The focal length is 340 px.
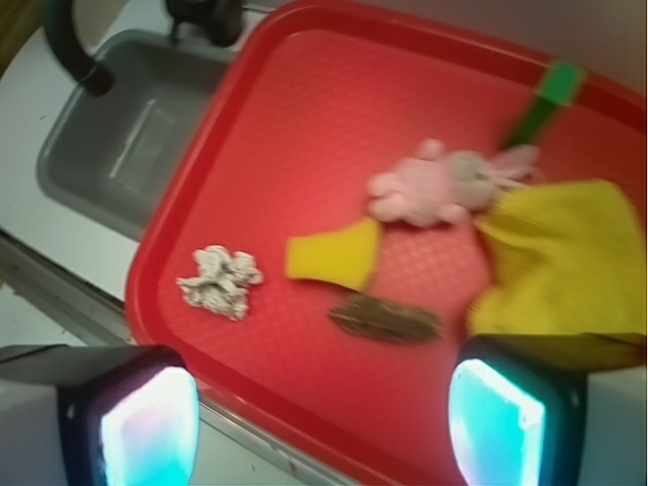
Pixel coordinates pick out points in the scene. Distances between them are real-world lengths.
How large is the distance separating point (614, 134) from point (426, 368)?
20.6 centimetres

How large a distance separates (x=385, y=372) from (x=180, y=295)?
0.502ft

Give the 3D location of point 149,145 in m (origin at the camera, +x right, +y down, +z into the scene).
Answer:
(-0.153, -0.099, 0.316)

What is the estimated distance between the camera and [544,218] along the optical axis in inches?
7.49

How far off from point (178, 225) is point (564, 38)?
302 mm

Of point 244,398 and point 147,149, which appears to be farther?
point 147,149

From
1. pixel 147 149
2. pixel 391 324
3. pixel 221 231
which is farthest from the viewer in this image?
pixel 147 149

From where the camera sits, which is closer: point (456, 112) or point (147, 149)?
point (456, 112)

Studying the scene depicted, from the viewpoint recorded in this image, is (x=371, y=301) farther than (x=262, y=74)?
No

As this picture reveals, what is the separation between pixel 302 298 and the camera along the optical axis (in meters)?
0.226

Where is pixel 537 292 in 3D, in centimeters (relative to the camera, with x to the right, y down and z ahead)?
(11.5, 2.2, 16.1)

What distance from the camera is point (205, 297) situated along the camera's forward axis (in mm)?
207

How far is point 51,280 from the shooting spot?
0.266 metres

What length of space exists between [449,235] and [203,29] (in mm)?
268

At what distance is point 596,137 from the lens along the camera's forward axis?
8.29 inches

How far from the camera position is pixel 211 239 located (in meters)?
0.248

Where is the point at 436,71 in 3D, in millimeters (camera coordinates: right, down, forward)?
(95, -130, 240)

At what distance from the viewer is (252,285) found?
0.234m

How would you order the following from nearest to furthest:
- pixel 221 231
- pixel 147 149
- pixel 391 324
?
1. pixel 391 324
2. pixel 221 231
3. pixel 147 149

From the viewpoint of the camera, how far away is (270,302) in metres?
0.230

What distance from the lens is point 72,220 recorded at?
279 millimetres

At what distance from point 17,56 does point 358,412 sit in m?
0.513

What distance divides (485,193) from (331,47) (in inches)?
6.64
